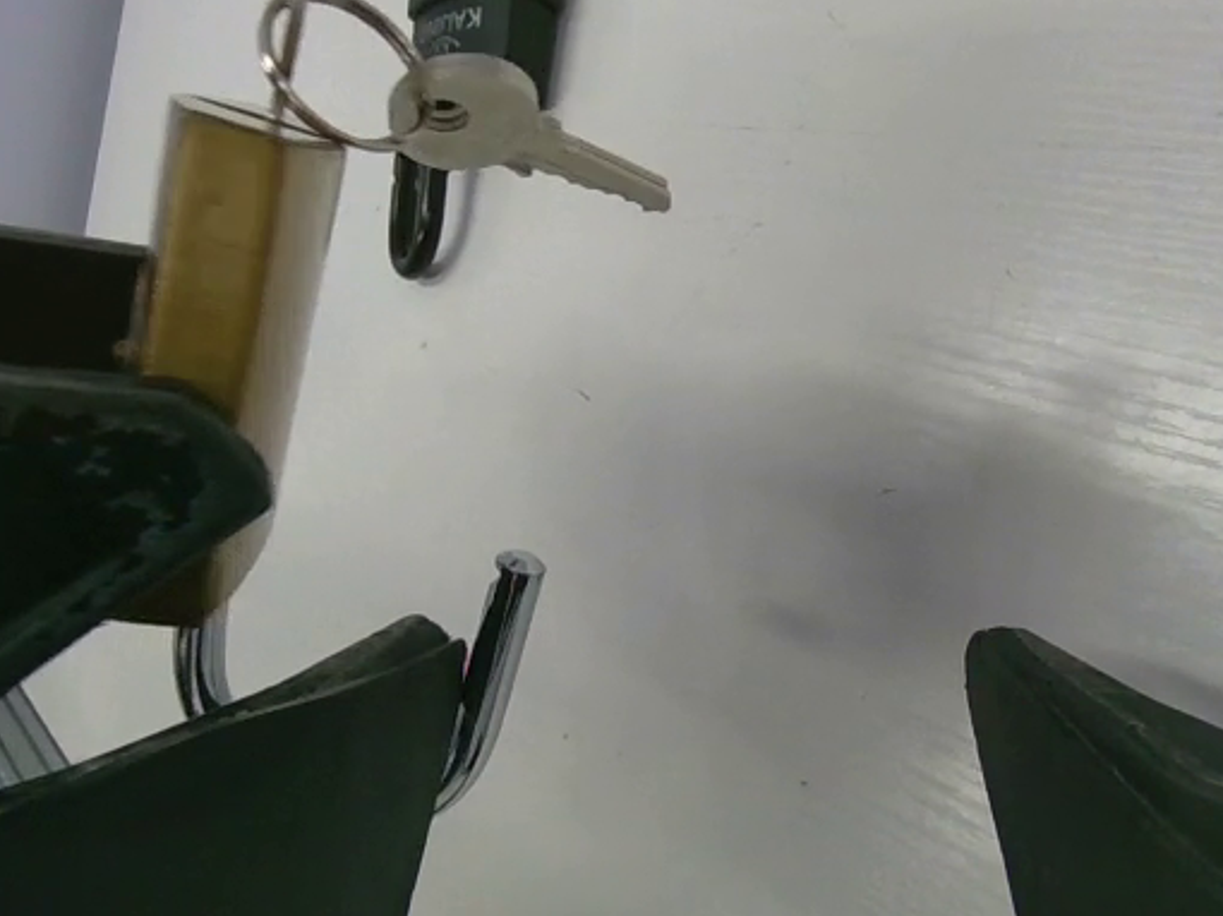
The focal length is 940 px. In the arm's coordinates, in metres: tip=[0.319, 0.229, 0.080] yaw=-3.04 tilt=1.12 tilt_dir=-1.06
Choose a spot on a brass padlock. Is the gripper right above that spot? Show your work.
Brass padlock: pixel (250, 183)
Spot straight below the gripper: (926, 637)
Error right in the picture: about 0.012 m, ignoring height (the point only appears left of the landing spot because of the viewpoint)
Error up in the picture: about 0.042 m
Picture right, in the arm's axes = (cos(yaw), sin(yaw)) = (cos(-3.04), sin(-3.04)) = (-0.995, -0.101)
Picture up, in the arm's axes = (-sin(yaw), cos(yaw)) = (0.101, -0.995)
Move = error right * picture right + error up * picture up = 0.012 * (-0.995, -0.101) + 0.042 * (0.101, -0.995) = (-0.008, -0.043) m
Target = tip + move = (0.319, 0.229) + (-0.008, -0.043) = (0.311, 0.186) m
Distance to move = sqrt((-0.008)^2 + (-0.043)^2) = 0.044 m
Lined up (within 0.02 m)? 0.044 >= 0.02, so no
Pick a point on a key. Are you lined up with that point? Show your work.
Key: pixel (480, 111)
Spot straight below the gripper: (926, 637)
Error right in the picture: about 0.007 m, ignoring height (the point only appears left of the landing spot because of the viewpoint)
Error up in the picture: about 0.064 m
Picture right, in the arm's axes = (cos(yaw), sin(yaw)) = (cos(-3.04), sin(-3.04)) = (-0.995, -0.101)
Picture up, in the arm's axes = (-sin(yaw), cos(yaw)) = (0.101, -0.995)
Move = error right * picture right + error up * picture up = 0.007 * (-0.995, -0.101) + 0.064 * (0.101, -0.995) = (-0.001, -0.064) m
Target = tip + move = (0.319, 0.229) + (-0.001, -0.064) = (0.318, 0.165) m
Distance to move = sqrt((-0.001)^2 + (-0.064)^2) = 0.064 m
Lined up (within 0.02 m)? 0.064 >= 0.02, so no
